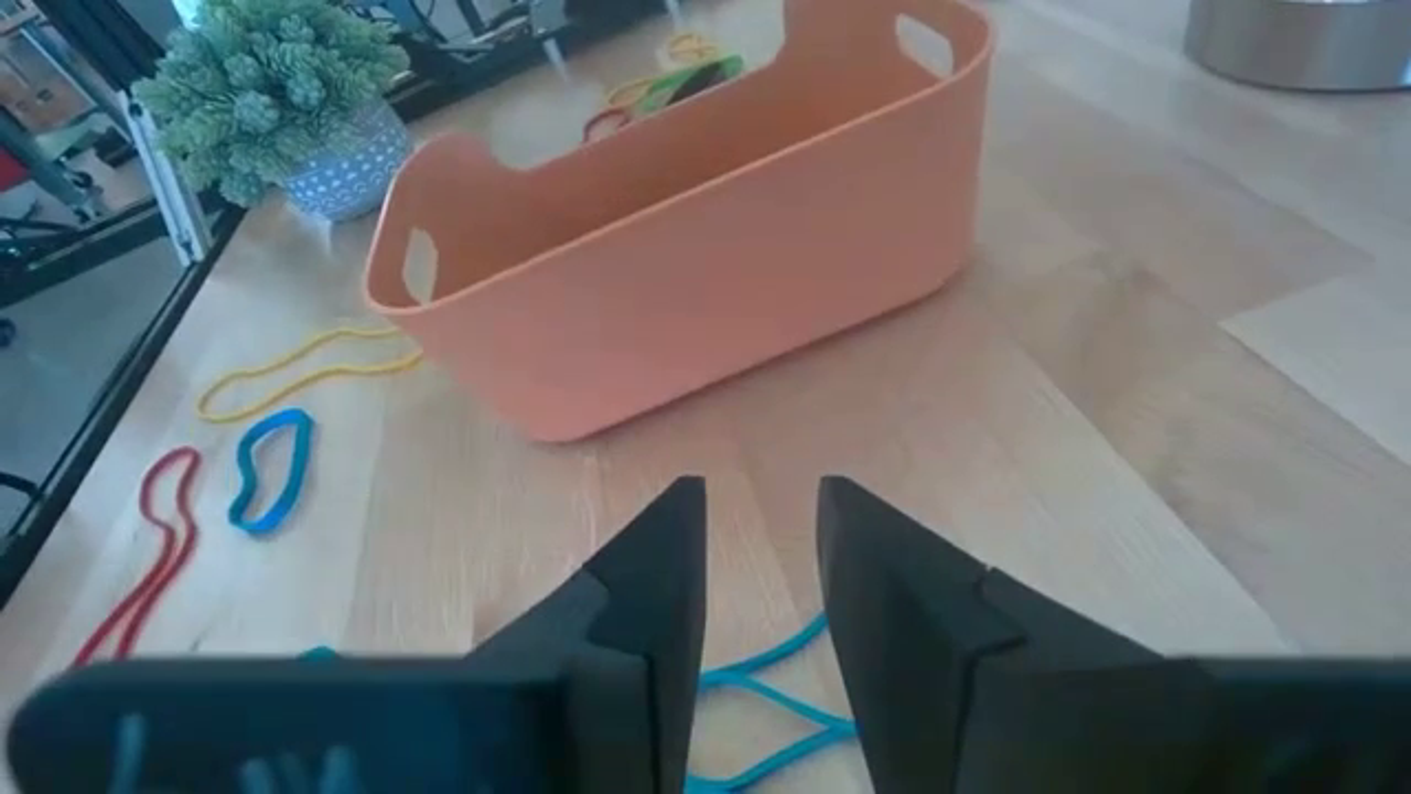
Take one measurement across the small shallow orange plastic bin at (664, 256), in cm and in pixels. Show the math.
True size ≈ 17.6 cm
Edges: (404, 330), (984, 100)
Size in the image = √((984 − 404)² + (330 − 100)²) = 624 px
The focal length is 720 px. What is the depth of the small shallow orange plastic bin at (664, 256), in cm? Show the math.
Depth = focal length × true size / size in the image = 720 × 17.6 / 624 = 20.3 cm
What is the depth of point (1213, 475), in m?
0.17
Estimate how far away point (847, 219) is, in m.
0.21
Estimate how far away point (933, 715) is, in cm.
7.1
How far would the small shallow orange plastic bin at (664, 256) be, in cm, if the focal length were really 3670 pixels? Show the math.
Depth = focal length × true size / size in the image = 3670 × 17.6 / 624 = 103.5 cm
